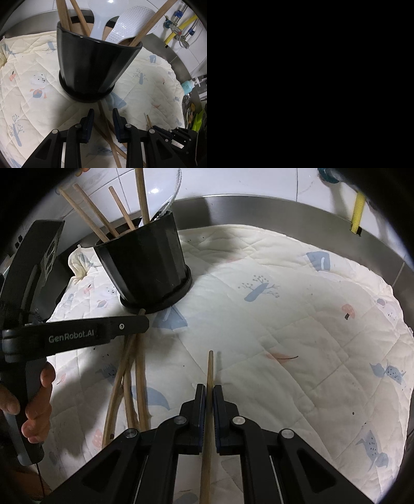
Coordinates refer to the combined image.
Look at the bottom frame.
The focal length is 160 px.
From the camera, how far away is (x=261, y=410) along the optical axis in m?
0.120

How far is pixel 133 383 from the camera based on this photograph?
0.147 metres

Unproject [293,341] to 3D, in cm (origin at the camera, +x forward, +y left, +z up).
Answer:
(14.8, -8.8, 0.5)

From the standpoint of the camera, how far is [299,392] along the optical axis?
0.122 meters

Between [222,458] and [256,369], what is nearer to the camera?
[222,458]

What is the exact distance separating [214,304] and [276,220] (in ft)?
0.630

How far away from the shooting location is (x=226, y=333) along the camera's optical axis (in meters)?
0.164

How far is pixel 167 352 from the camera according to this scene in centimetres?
16.1

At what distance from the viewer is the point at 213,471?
98 millimetres

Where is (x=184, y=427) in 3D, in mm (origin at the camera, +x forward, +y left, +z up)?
(74, 12, -42)

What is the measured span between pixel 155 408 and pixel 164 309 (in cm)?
12.2

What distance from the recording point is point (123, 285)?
15.8 cm

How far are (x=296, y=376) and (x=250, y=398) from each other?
0.049m

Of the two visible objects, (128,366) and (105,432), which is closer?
(105,432)

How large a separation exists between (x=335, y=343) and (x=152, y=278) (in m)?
0.223

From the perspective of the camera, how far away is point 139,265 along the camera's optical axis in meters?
0.139

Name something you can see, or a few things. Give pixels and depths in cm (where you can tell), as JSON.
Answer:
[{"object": "single chopstick", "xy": [208, 375], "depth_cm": 13.5}, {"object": "steel desk", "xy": [285, 209]}]

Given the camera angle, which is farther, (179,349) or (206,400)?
(179,349)
